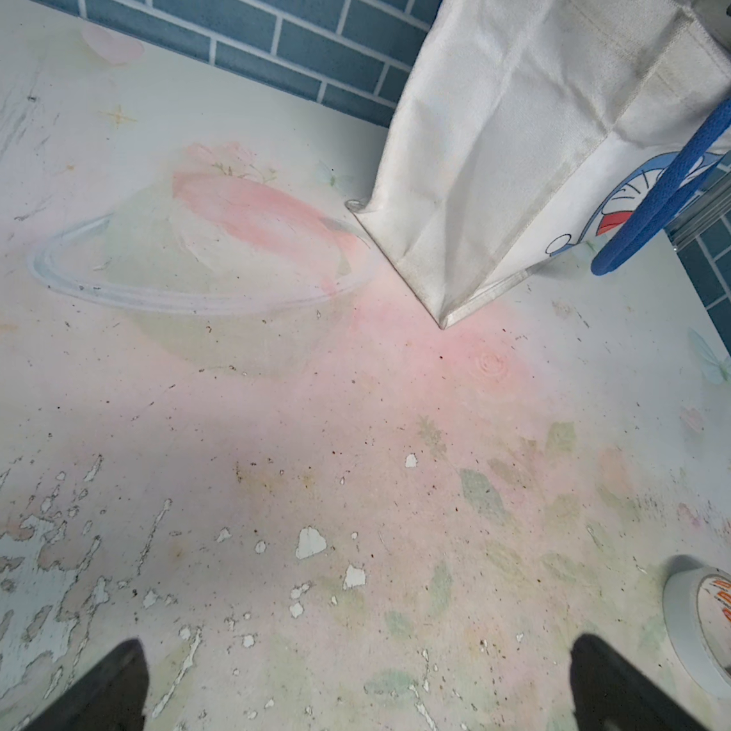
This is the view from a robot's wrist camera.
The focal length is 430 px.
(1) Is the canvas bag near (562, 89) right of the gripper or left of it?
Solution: right
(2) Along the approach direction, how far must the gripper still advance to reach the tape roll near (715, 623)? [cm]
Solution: 19.5 centimetres
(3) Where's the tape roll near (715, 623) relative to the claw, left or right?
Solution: right
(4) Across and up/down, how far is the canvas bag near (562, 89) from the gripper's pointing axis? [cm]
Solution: 13.2 centimetres right, 12.9 centimetres up
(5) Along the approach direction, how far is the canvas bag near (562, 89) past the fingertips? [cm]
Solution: 27.1 centimetres
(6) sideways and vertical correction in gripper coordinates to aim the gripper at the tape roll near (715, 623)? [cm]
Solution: 31.8 centimetres right, 25.1 centimetres down
